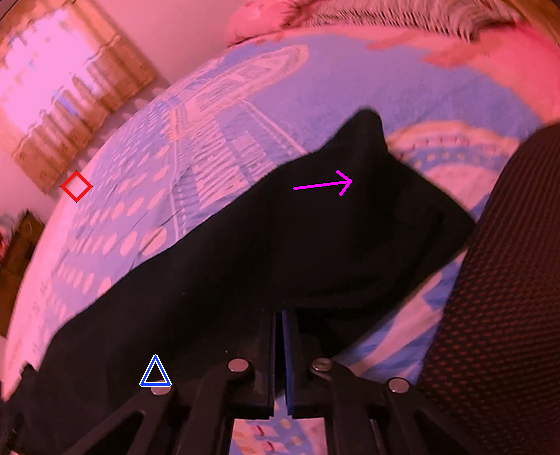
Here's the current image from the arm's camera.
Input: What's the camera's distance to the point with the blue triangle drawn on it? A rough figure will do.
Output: 118 mm
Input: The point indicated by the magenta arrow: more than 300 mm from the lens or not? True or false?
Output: False
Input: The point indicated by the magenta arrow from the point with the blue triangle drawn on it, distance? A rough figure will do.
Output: 157 mm
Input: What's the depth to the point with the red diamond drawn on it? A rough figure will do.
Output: 802 mm
